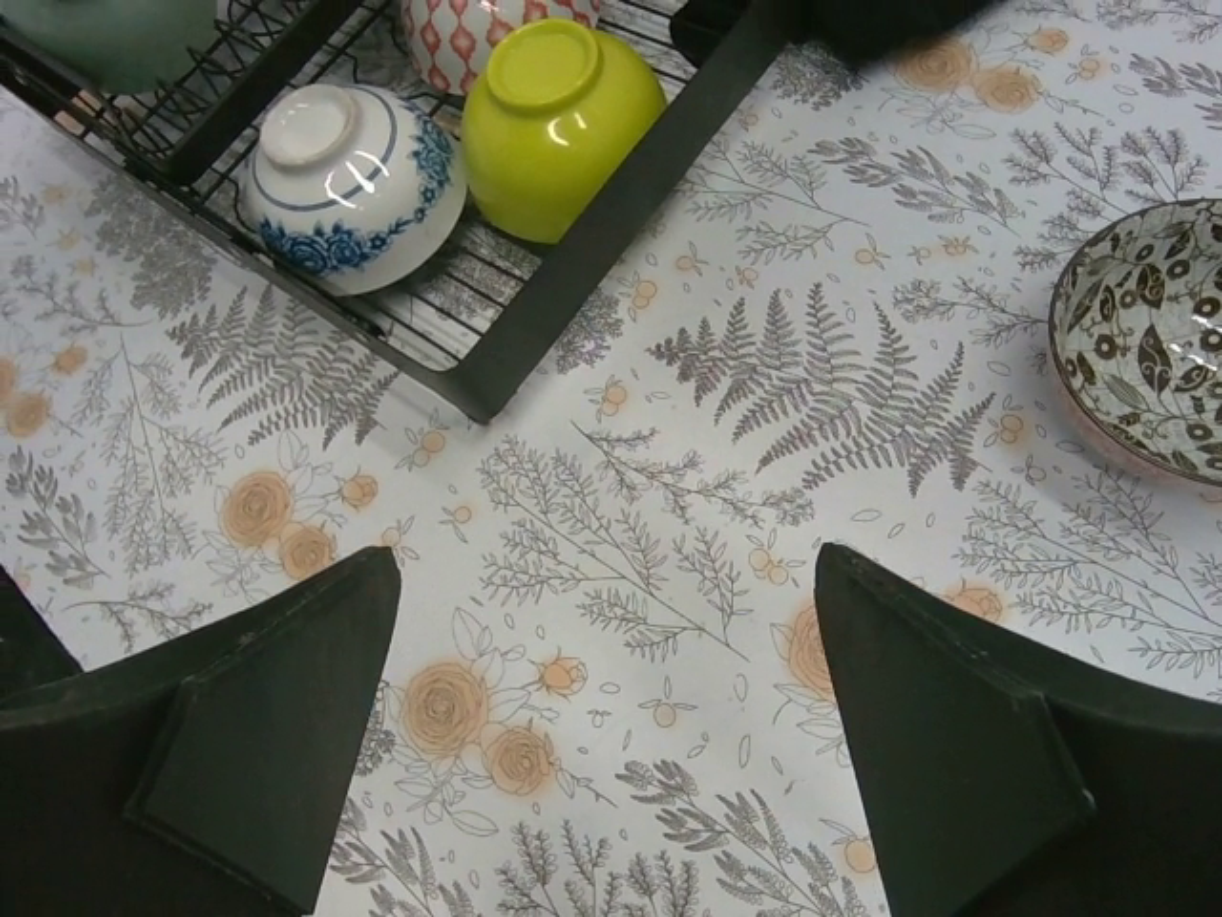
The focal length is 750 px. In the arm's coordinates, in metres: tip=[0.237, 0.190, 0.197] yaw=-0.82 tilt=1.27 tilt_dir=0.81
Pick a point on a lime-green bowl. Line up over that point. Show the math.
Lime-green bowl: pixel (562, 104)
Spot straight below the gripper: (691, 677)
Error right in the image ~ -0.038 m
Error up in the image ~ 0.234 m
Image right, in the arm's axes = (cos(yaw), sin(yaw)) = (cos(-0.82), sin(-0.82)) = (0.682, -0.731)
Image up, in the arm's axes = (-sin(yaw), cos(yaw)) = (0.731, 0.682)
Move = error right * image right + error up * image up = -0.038 * (0.682, -0.731) + 0.234 * (0.731, 0.682) = (0.145, 0.187) m
New position = tip + move = (0.237, 0.190) + (0.145, 0.187) = (0.382, 0.377) m
Length of the move = sqrt(0.145**2 + 0.187**2) = 0.237 m
Lined up before moving (within 0.02 m)? 0.237 >= 0.02, so no
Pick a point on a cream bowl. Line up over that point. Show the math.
Cream bowl: pixel (354, 186)
Spot straight below the gripper: (691, 677)
Error right in the image ~ -0.141 m
Error up in the image ~ 0.217 m
Image right, in the arm's axes = (cos(yaw), sin(yaw)) = (cos(-0.82), sin(-0.82)) = (0.682, -0.731)
Image up, in the arm's axes = (-sin(yaw), cos(yaw)) = (0.731, 0.682)
Move = error right * image right + error up * image up = -0.141 * (0.682, -0.731) + 0.217 * (0.731, 0.682) = (0.062, 0.251) m
New position = tip + move = (0.237, 0.190) + (0.062, 0.251) = (0.299, 0.441) m
Length of the move = sqrt(0.062**2 + 0.251**2) = 0.259 m
Lined up before moving (within 0.02 m)? 0.259 >= 0.02, so no
